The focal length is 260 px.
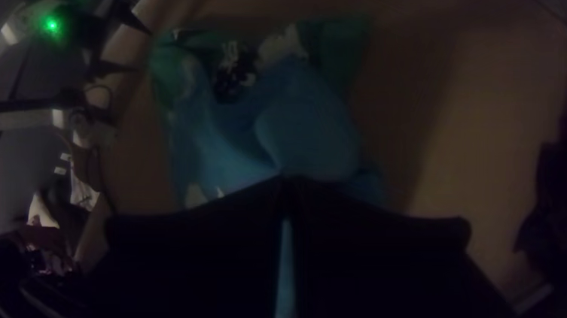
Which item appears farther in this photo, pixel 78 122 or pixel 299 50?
pixel 78 122

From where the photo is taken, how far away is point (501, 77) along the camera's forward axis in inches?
9.15

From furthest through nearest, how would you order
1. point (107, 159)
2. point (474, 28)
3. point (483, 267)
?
point (107, 159) > point (474, 28) > point (483, 267)

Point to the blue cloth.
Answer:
(305, 132)

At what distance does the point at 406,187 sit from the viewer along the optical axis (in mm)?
268

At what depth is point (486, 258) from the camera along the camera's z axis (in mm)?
216

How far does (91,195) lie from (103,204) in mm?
1567

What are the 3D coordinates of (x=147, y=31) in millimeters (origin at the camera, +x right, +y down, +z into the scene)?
(-262, -229, 395)

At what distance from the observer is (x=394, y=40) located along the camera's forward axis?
0.967ft

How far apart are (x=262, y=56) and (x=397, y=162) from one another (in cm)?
21.6

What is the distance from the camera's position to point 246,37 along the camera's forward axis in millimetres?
383

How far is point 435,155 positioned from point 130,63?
62.6 centimetres

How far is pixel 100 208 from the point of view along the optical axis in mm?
458

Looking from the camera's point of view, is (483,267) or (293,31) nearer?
(483,267)

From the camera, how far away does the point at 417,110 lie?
0.899 ft

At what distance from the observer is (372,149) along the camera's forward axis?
28.9 cm

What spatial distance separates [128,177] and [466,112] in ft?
1.817

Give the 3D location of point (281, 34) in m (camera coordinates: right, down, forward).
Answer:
(-0.003, -0.163, 0.311)
